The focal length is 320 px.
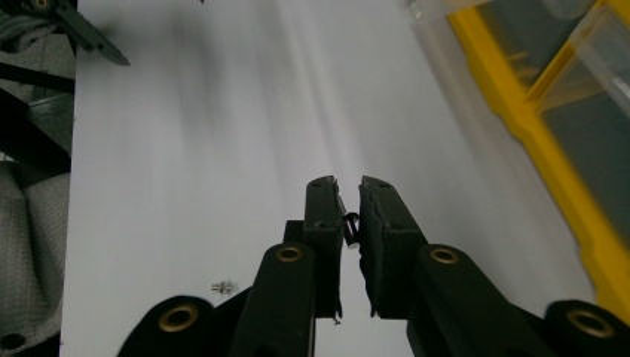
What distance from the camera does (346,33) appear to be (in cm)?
30.8

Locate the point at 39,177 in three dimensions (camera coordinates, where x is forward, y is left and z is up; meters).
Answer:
(0.464, 0.398, 0.001)

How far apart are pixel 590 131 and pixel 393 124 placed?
4.90 inches

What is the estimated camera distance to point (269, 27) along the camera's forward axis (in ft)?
1.07

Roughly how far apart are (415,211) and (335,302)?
0.17 m

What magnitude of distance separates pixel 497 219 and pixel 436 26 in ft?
0.60

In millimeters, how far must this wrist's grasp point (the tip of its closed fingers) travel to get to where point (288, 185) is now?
147

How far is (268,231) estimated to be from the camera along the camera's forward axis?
0.801ft

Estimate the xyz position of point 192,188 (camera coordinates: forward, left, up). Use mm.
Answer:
(268, 102, -8)

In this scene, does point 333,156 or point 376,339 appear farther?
point 333,156

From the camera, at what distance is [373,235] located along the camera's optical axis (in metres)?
0.08

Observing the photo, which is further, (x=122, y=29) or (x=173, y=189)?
(x=122, y=29)

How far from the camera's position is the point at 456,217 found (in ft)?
0.74

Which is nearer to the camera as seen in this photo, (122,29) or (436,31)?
(436,31)

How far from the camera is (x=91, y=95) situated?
1.068ft

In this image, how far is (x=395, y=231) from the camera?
0.244 feet

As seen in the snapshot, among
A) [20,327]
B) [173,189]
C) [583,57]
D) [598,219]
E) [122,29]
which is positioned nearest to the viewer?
[583,57]

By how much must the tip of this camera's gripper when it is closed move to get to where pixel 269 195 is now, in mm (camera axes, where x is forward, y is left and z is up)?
(143, 44, -7)

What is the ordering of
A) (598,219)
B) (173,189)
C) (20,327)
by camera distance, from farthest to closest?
1. (20,327)
2. (173,189)
3. (598,219)

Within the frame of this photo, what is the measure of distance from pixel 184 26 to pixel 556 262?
39.2cm

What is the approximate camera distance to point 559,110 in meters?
0.20

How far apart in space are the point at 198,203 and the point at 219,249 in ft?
0.14

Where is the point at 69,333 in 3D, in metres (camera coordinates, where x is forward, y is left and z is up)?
(0.235, 0.180, -0.114)

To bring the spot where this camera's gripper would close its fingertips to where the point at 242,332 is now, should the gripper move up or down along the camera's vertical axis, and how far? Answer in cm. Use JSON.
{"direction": "down", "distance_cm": 1.8}

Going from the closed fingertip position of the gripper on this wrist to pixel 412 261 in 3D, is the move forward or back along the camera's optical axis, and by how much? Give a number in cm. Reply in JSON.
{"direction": "back", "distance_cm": 3.7}

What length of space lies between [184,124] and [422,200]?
0.22 meters

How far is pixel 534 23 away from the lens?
205mm
